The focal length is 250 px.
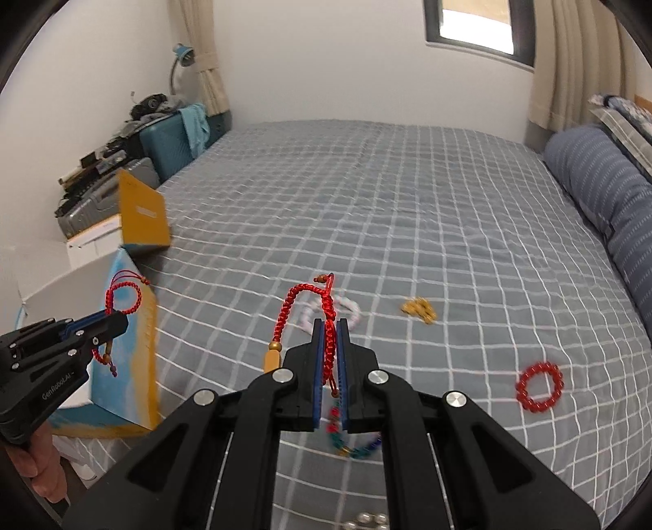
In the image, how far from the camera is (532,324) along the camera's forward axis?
275 millimetres

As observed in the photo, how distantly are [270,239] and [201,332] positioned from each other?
224 mm

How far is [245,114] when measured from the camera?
1.068 metres

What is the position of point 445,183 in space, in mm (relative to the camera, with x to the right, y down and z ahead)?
(314, -228, 625)

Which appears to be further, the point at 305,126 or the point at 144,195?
the point at 305,126

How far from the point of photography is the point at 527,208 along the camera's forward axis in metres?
0.526

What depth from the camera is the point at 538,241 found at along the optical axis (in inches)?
16.74

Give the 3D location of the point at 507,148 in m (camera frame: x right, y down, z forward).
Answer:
(0.710, -0.476, 0.754)

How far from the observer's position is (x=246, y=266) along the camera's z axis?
0.407m

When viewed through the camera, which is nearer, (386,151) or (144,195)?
(144,195)

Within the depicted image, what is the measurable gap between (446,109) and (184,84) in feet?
4.305

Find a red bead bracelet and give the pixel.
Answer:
(538, 387)

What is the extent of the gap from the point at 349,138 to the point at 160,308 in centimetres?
83.7

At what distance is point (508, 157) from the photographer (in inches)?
28.09

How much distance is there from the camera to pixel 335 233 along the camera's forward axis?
0.470 m

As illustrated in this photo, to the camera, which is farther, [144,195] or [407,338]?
[144,195]

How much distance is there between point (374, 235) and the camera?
463 mm

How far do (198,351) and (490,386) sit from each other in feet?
1.196
